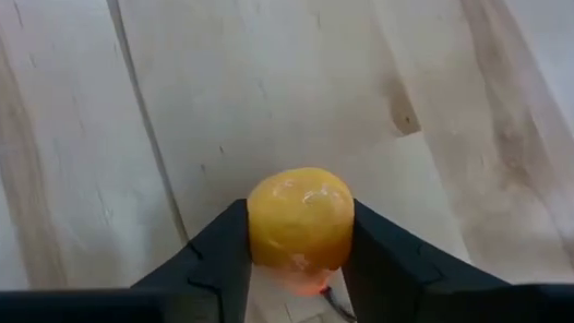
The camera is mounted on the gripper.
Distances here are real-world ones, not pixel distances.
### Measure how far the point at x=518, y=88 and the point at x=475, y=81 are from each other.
0.7 inches

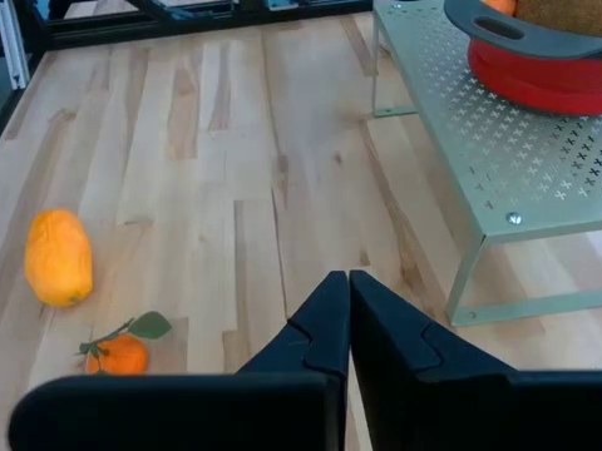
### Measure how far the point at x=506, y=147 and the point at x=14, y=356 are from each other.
17.4 inches

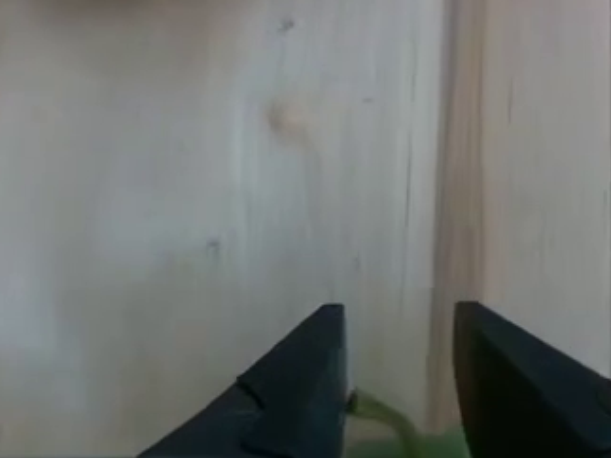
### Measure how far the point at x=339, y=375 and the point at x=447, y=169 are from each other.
2.4 inches

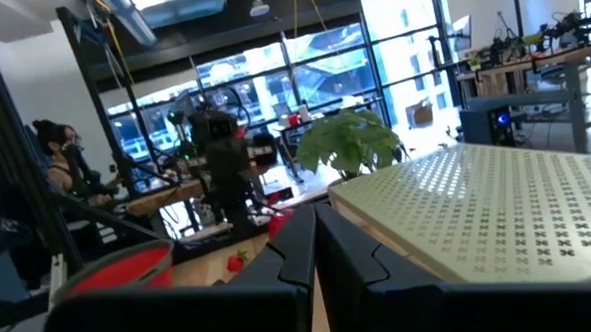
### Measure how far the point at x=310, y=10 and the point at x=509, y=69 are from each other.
94.4 inches

